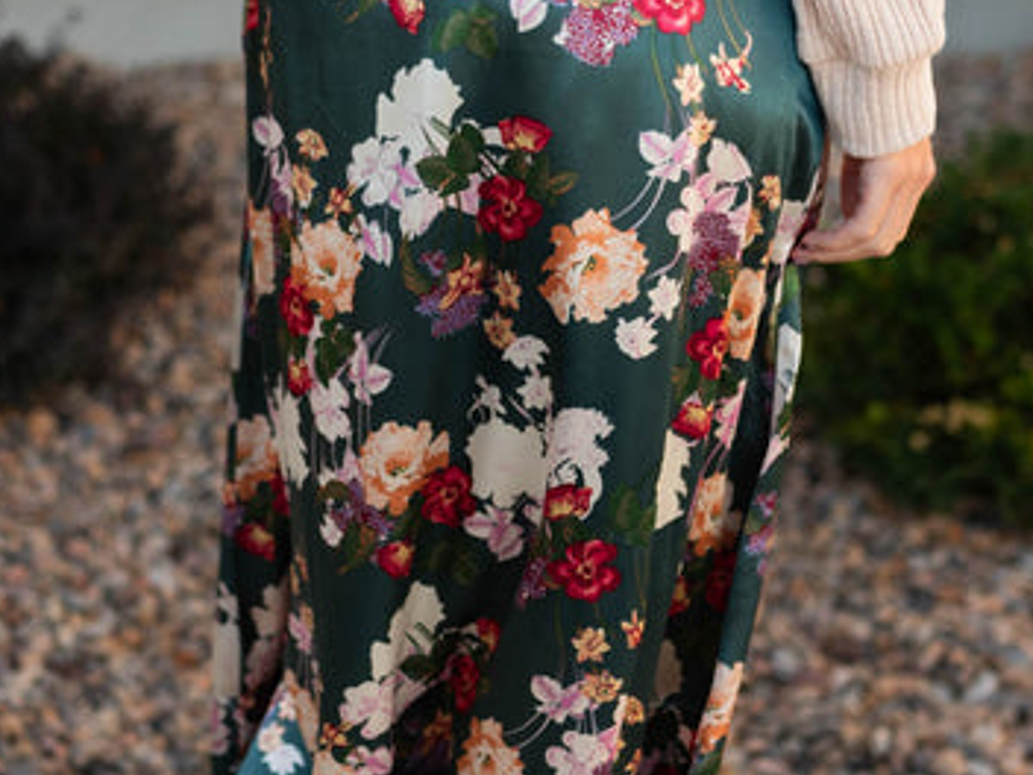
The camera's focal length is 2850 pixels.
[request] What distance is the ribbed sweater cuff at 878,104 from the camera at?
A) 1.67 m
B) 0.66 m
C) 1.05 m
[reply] A
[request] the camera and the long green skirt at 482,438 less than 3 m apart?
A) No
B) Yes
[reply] B
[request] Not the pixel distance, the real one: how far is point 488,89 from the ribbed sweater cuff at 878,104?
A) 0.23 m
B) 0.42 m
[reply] A
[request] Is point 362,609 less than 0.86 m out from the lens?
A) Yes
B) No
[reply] B
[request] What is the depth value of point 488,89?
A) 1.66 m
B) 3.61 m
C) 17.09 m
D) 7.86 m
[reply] A
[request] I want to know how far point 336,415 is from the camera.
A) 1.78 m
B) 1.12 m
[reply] A
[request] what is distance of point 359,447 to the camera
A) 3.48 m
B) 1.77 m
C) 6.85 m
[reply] B
